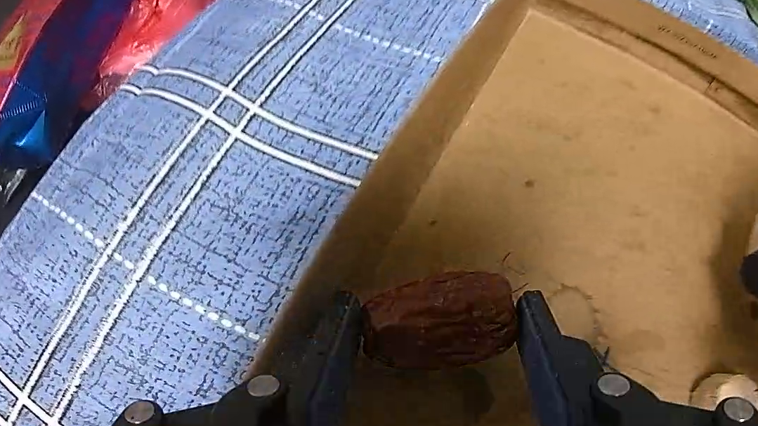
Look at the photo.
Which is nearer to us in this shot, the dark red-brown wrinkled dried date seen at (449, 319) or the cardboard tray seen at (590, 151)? the dark red-brown wrinkled dried date
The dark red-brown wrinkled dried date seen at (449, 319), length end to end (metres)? 0.039 metres
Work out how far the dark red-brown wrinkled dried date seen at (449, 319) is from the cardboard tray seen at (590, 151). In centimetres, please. 12.3 centimetres
